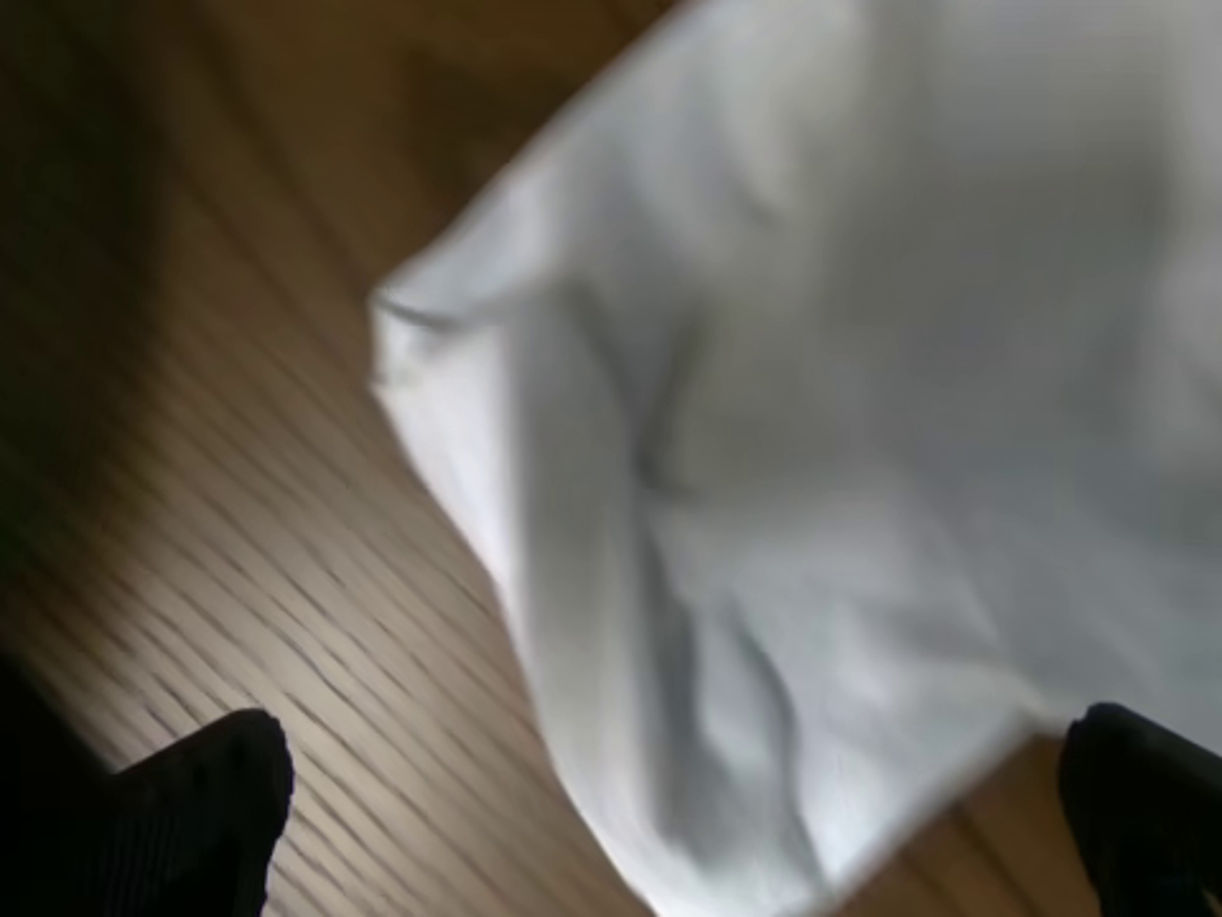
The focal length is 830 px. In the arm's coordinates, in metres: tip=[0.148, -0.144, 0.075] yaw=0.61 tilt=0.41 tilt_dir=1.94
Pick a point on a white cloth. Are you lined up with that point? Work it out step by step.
White cloth: at (935, 345)
Spot straight below the gripper: (633, 588)
Offset right in the picture: about 0.067 m
Offset up in the picture: about 0.054 m
Picture right, in the arm's axes = (cos(yaw), sin(yaw)) = (cos(0.61), sin(0.61)) = (0.820, 0.573)
Picture up, in the arm's axes = (-sin(yaw), cos(yaw)) = (-0.573, 0.820)
Move = offset right * picture right + offset up * picture up = 0.067 * (0.820, 0.573) + 0.054 * (-0.573, 0.820) = (0.024, 0.083) m
Target = tip + move = (0.148, -0.144) + (0.024, 0.083) = (0.172, -0.061) m
Length of the move = sqrt(0.024^2 + 0.083^2) = 0.086 m
Lined up (within 0.02 m)? 0.086 >= 0.02, so no
